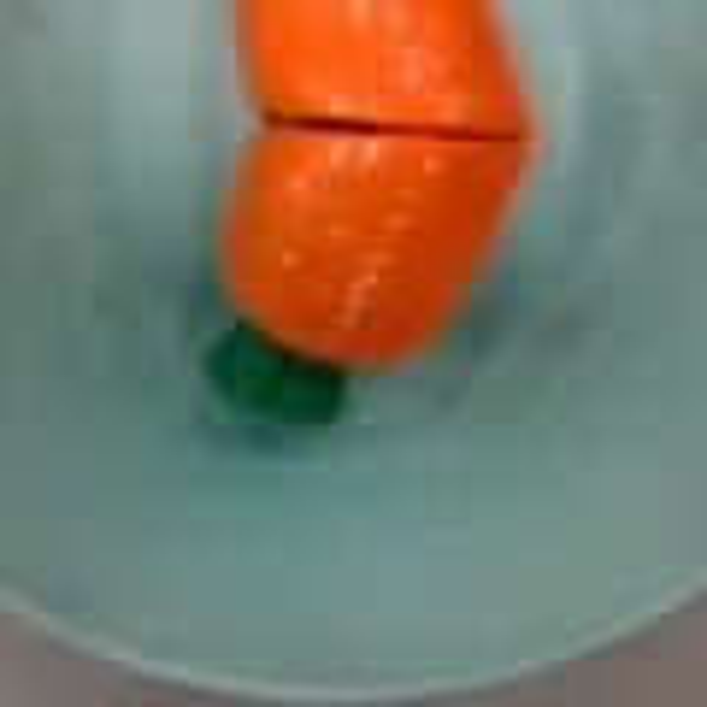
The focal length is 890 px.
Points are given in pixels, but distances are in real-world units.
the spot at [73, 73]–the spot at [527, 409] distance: 3.3 inches
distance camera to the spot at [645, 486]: 4.7 inches
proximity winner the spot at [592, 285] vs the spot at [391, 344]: The spot at [391, 344]
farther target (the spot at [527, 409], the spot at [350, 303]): The spot at [527, 409]
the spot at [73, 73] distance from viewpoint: 5.1 inches
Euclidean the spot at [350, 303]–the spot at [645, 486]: 1.8 inches
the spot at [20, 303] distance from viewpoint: 4.9 inches
